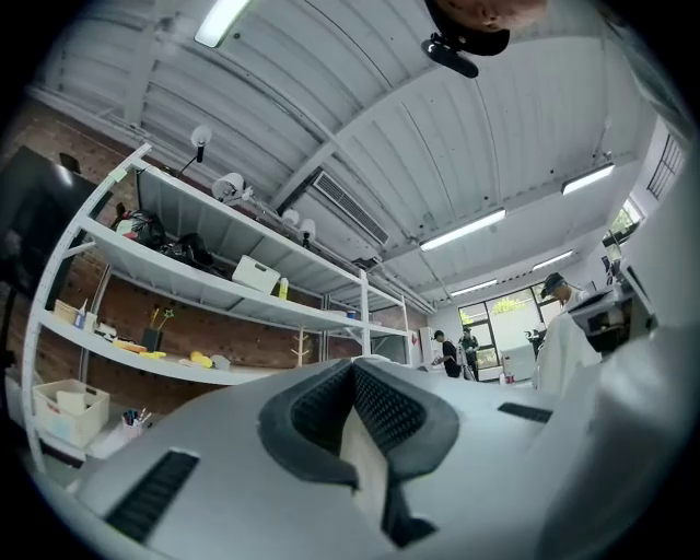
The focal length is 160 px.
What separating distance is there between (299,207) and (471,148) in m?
1.911

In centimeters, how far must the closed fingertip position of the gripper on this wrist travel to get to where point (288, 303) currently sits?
88.0

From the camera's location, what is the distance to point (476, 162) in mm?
1303

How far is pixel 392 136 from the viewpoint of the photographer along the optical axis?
1.206m

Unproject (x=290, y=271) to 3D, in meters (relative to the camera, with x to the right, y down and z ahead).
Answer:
(-0.524, -0.067, 1.401)

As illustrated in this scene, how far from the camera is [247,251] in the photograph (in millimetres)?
1114

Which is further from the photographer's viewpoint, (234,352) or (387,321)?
(387,321)

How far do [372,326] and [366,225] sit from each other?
1149mm

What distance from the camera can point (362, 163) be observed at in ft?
4.830

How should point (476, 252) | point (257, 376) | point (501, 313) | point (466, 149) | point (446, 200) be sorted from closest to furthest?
point (257, 376) → point (466, 149) → point (446, 200) → point (476, 252) → point (501, 313)

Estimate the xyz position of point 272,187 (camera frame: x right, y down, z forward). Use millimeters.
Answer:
(-891, -1066, 1662)

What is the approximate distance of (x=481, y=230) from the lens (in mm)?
2187

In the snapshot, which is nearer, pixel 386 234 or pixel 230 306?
pixel 230 306

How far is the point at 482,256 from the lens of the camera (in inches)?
110.99

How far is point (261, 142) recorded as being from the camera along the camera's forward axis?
3.921 feet

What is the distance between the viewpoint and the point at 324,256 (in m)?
2.254

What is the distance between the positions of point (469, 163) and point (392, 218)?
1.164 metres

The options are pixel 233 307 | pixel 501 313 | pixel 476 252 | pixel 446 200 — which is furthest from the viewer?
pixel 501 313

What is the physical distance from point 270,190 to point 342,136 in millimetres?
1079

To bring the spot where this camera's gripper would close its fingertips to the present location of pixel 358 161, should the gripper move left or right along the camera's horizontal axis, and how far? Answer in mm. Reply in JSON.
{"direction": "right", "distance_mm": 75}

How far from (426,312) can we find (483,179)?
4427 millimetres

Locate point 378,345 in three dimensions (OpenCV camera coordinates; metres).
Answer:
(0.424, 0.960, 2.287)

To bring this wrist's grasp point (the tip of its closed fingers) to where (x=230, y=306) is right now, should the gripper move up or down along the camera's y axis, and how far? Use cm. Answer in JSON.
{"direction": "down", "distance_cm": 14.4}

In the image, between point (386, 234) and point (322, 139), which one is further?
point (386, 234)

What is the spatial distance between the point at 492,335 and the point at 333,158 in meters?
5.923

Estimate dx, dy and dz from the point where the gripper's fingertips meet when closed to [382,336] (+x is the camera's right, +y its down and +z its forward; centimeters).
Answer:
(44.6, 74.8, 210.8)

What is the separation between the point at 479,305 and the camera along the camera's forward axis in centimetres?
448.9
